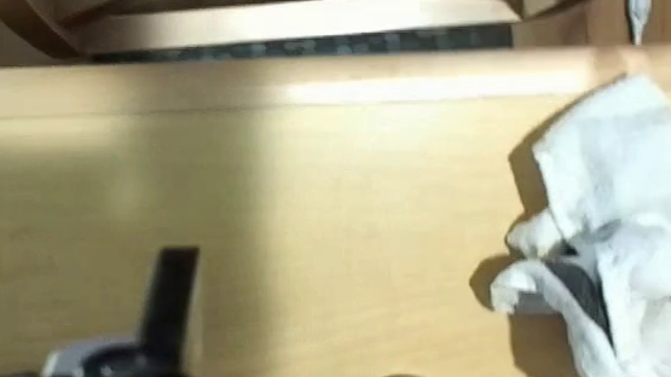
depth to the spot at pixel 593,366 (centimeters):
45.0
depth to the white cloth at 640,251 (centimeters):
44.9
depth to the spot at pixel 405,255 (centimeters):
50.3
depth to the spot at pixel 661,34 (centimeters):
132.4
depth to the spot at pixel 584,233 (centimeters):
48.3
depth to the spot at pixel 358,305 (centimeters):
50.2
